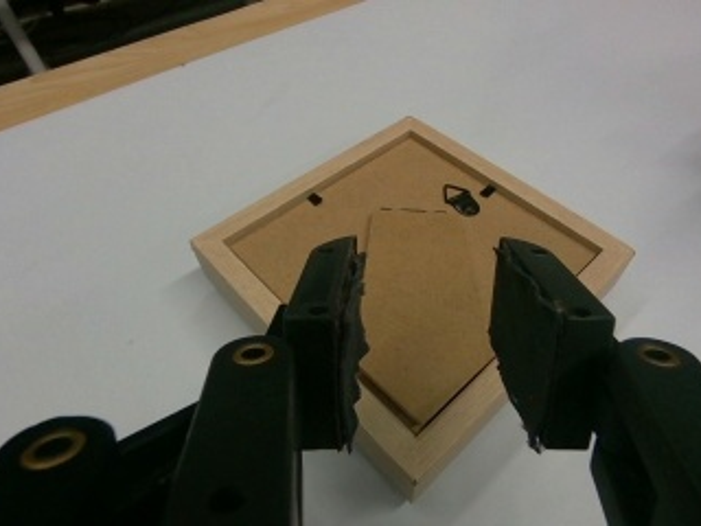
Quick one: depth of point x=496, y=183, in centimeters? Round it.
20 centimeters.
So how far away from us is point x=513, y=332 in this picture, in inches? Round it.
4 inches.
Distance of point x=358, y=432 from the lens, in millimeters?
145 millimeters.
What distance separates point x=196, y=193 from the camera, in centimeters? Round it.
24 centimeters.
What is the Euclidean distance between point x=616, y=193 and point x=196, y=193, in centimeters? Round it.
21 centimeters.
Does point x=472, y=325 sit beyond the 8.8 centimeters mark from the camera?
Yes.
